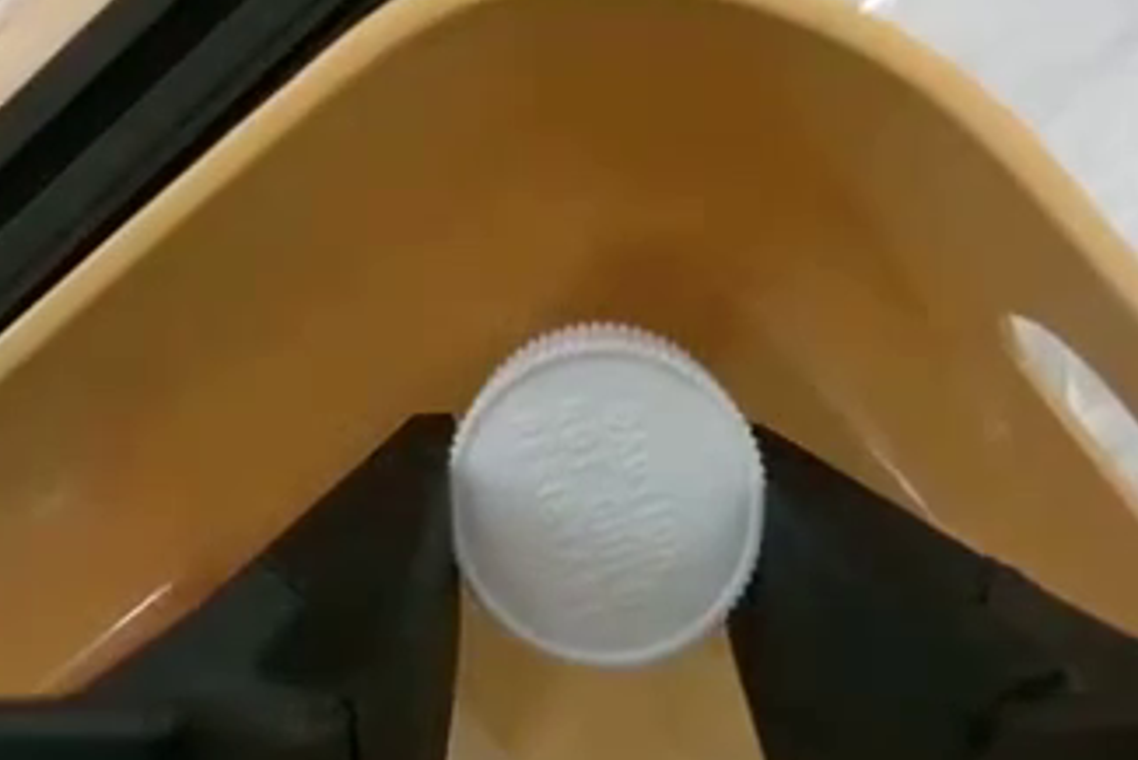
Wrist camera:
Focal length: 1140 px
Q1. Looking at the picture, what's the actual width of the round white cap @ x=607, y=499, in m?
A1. 0.025 m

